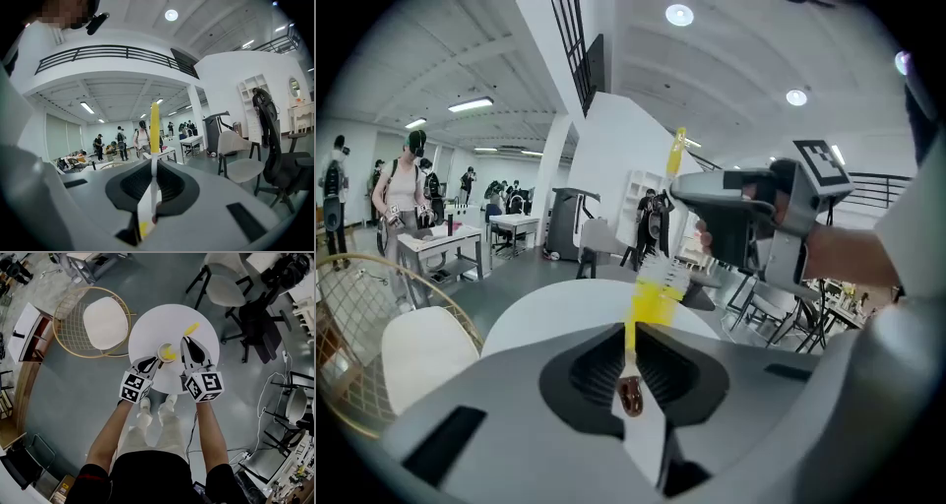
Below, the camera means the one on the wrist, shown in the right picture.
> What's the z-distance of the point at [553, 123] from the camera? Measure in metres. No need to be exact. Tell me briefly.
Approximately 1.9 metres.
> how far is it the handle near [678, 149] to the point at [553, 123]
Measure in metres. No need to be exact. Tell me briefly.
Around 3.0 metres.
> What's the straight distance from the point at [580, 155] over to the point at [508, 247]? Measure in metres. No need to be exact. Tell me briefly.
About 2.5 metres apart.
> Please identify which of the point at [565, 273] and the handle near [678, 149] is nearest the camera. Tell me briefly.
Pretty sure it's the handle near [678, 149].
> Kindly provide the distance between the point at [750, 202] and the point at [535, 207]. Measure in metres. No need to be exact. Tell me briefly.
I get 2.8 metres.
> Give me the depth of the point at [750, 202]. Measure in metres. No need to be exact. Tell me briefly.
Estimated at 0.1 metres.
